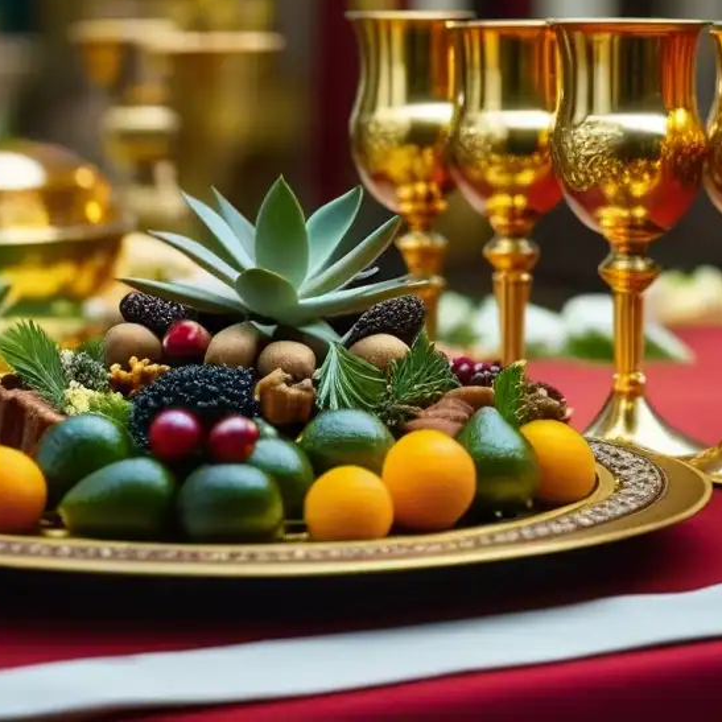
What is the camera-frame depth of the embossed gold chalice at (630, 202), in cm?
146.9
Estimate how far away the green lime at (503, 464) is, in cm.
127.2
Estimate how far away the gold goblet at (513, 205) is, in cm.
155.8
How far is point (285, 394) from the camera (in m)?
1.298
